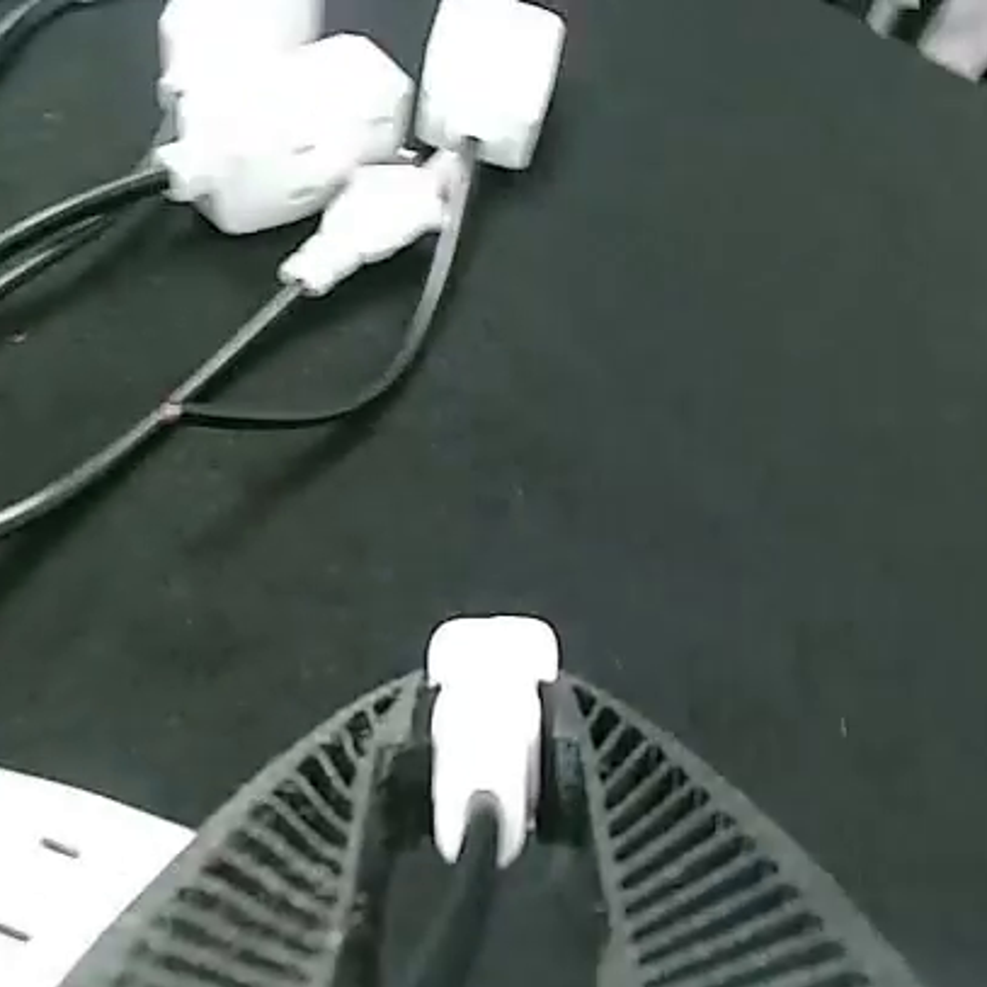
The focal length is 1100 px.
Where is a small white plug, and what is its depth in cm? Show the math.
Position in the image: (486, 665)
Edge pixels: (432, 740), (539, 740)
Size in pixels = 539 - 432 = 107 px
Real size ≈ 1.2 cm
Distance from the camera = focal length · real size / size in pixels = 1100 · 1.2 / 107 = 12.3 cm
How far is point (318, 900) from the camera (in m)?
0.094
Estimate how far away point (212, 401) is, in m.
0.220
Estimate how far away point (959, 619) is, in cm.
23.6
